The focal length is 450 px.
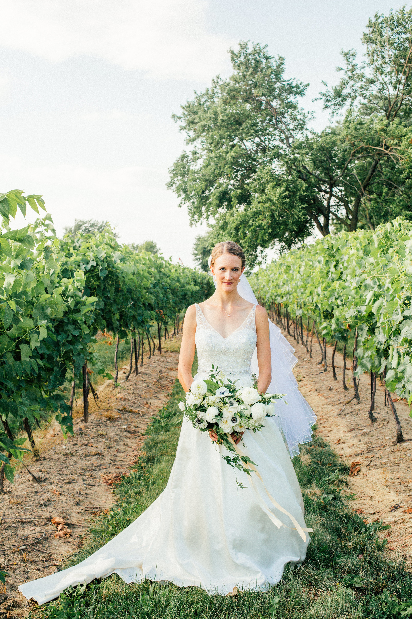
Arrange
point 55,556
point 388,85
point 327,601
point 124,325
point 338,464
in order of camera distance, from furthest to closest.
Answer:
1. point 388,85
2. point 124,325
3. point 338,464
4. point 55,556
5. point 327,601

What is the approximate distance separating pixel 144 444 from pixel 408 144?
56.4 ft

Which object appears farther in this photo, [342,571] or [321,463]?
[321,463]

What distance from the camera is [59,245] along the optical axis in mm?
5688

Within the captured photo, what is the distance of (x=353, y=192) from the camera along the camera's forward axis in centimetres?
2225

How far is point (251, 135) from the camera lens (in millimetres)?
21094

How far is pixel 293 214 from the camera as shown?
1991cm

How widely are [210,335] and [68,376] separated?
11.7 feet

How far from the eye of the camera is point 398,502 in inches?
143

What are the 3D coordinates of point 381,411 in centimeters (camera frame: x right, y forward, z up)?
(236, 601, -137)

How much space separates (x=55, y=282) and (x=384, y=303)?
2936 millimetres

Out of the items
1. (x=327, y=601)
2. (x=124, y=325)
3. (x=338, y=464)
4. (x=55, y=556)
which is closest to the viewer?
(x=327, y=601)

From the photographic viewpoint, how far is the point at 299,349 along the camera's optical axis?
1204 cm

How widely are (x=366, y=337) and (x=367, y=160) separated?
778 inches

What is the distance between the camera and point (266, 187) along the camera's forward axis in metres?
20.2

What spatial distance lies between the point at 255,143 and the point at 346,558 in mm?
21539

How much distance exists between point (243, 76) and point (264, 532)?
80.2ft

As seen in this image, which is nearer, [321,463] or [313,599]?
[313,599]

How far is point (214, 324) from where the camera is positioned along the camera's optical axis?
3.18m

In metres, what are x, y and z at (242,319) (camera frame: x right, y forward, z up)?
(0.26, 3.20, -0.07)

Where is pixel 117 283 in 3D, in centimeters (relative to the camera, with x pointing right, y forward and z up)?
(-121, 605, 35)

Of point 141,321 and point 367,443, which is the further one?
point 141,321

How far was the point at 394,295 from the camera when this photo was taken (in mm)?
3734
